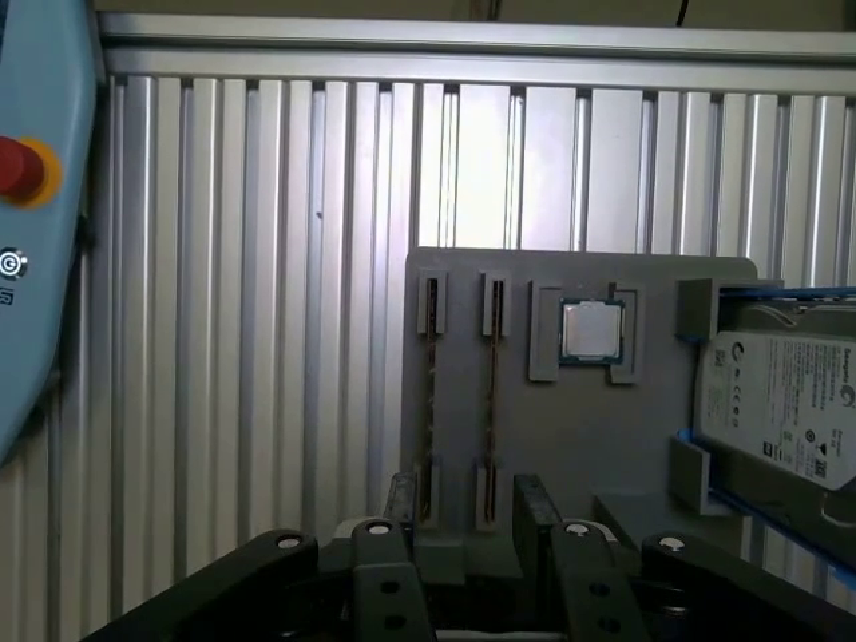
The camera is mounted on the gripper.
Q: From the square silver processor, is the grey parts holder near (x=586, y=427) down or up in the frame?
A: down
Q: Estimate the width of the square silver processor: is it above 8cm? Yes or no?
A: No
Q: Must the grey parts holder near (x=586, y=427) go left or right to be in the horizontal centre of the picture?
A: left
Q: In this wrist photo, which way must the square silver processor be shifted sideways to sit at the horizontal centre?
A: left
